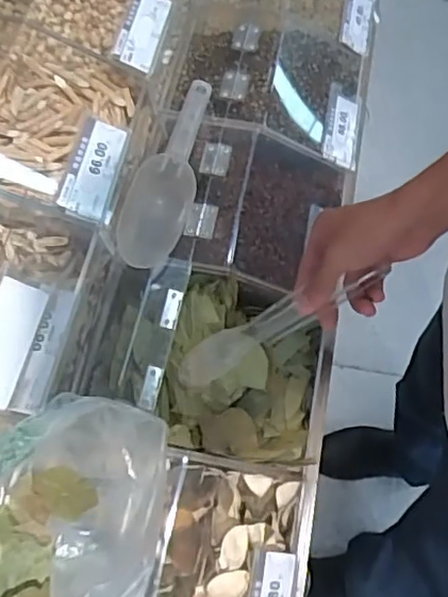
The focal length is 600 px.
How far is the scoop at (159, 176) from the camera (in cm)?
59.1
